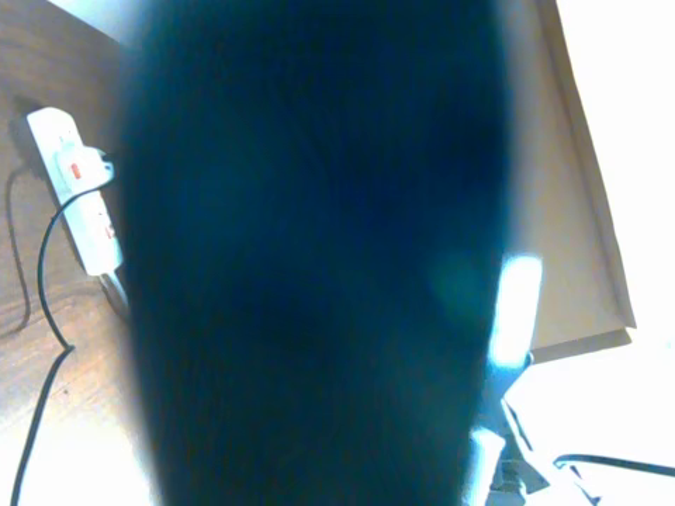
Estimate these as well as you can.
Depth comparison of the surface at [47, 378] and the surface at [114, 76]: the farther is the surface at [114, 76].
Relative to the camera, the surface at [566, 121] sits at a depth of 87 cm.
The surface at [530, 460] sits 28 cm from the camera.
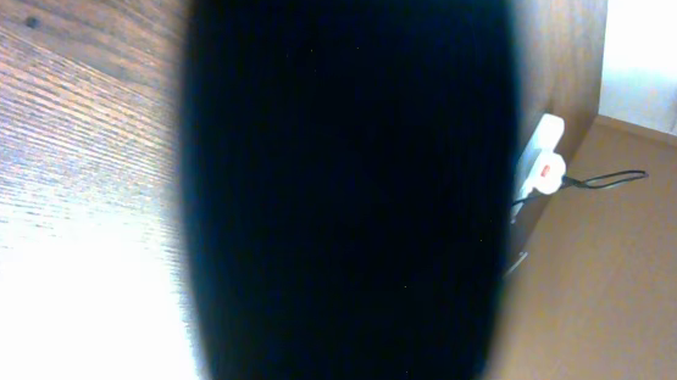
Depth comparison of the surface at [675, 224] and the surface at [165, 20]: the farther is the surface at [675, 224].
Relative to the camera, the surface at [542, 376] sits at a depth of 78 cm.
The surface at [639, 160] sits 83 cm from the camera.
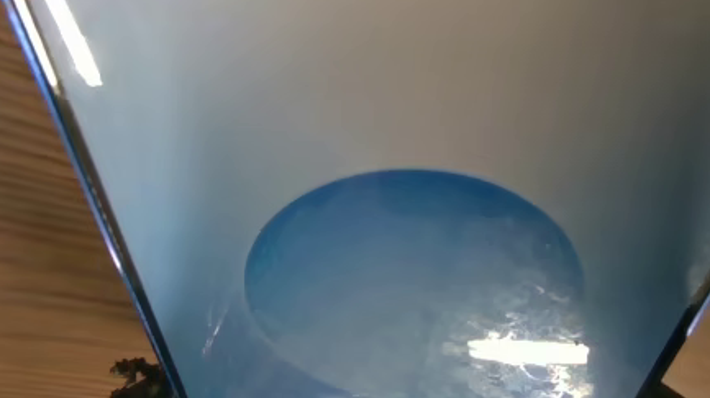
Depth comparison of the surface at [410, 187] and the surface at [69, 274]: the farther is the surface at [69, 274].
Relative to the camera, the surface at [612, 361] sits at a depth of 7 cm.
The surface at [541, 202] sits 6 cm from the camera.
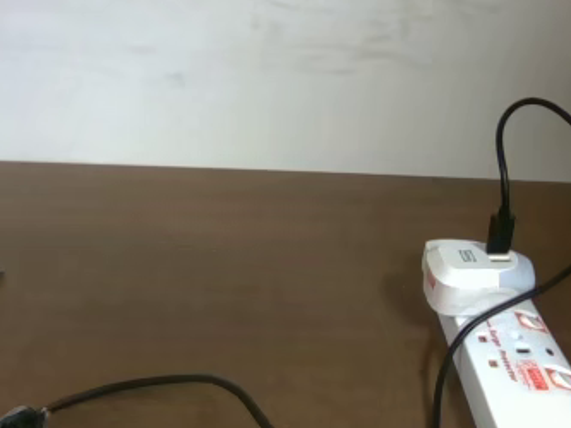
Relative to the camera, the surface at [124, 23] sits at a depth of 55 cm.
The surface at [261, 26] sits 56 cm from the camera.
